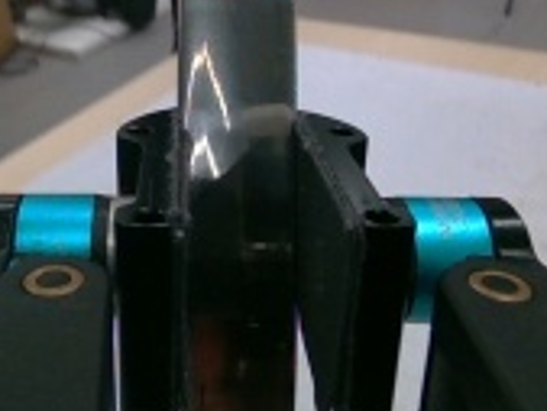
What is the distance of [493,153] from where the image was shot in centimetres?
49.0

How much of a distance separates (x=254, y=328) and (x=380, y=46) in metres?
0.613

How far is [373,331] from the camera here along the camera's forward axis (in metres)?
0.079

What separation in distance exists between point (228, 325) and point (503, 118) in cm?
47.4

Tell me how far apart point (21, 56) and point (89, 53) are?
25.0 centimetres

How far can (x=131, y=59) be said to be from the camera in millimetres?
2236

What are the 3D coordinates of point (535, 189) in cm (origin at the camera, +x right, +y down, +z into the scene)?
(15.6, -1.1, 45.3)

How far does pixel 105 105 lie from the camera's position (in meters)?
0.617

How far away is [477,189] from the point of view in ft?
1.494

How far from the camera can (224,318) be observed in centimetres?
9.0

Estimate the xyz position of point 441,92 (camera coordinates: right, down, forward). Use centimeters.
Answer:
(12.9, -9.0, 56.8)

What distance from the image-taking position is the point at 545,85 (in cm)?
56.8

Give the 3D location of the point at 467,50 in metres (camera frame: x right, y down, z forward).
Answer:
(0.173, -0.142, 0.659)

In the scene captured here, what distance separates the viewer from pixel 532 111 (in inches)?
21.04

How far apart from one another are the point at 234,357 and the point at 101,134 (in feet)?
1.633

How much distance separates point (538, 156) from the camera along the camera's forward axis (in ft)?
1.584
